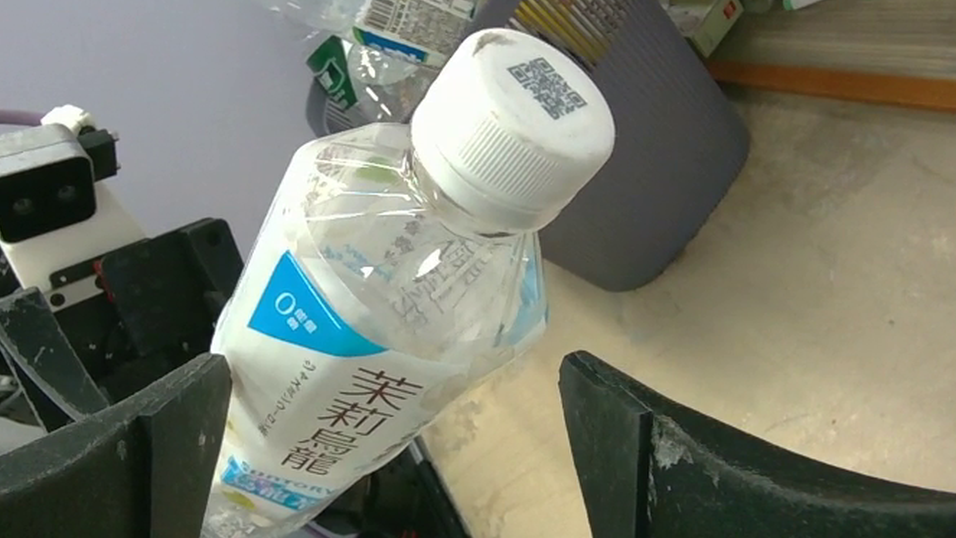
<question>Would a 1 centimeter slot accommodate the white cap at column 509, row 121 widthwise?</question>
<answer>no</answer>
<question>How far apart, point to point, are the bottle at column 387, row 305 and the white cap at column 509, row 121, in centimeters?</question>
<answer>3.7 centimeters</answer>
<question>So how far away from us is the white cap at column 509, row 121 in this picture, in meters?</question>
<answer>0.089 meters</answer>
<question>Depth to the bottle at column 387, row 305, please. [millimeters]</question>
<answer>108 millimeters</answer>
